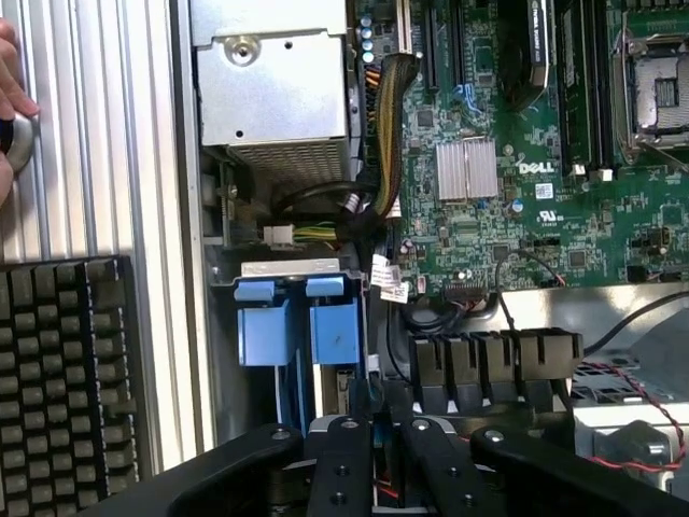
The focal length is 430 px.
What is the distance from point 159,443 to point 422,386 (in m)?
0.245

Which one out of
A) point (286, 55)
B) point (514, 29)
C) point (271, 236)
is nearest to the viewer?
point (286, 55)

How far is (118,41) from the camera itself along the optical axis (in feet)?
1.170

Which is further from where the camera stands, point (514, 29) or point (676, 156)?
point (676, 156)

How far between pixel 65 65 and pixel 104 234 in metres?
0.149

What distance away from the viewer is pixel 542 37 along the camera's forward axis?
25.3 cm

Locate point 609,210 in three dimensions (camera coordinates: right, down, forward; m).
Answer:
(0.204, -0.041, 0.322)

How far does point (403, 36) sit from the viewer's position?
0.315 m

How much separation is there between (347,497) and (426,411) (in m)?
0.183

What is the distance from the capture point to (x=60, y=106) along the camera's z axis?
0.359 meters

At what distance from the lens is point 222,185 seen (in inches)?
8.07

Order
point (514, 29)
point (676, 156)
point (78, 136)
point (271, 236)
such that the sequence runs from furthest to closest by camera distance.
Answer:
point (78, 136) → point (676, 156) → point (514, 29) → point (271, 236)

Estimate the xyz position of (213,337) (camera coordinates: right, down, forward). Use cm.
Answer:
(-5.7, 3.3, 18.6)

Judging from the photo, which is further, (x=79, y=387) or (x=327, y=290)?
(x=79, y=387)

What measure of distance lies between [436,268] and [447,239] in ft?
0.078

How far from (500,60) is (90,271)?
35.2 cm

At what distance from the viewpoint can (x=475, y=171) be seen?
1.037ft

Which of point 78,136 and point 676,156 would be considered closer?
point 676,156

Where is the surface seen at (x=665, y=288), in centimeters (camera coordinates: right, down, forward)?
(25.3, 1.9, 32.9)

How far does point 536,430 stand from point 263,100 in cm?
23.1

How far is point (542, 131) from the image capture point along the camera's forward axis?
0.323 meters

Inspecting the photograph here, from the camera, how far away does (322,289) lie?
18.7cm

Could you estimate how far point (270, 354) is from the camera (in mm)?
193
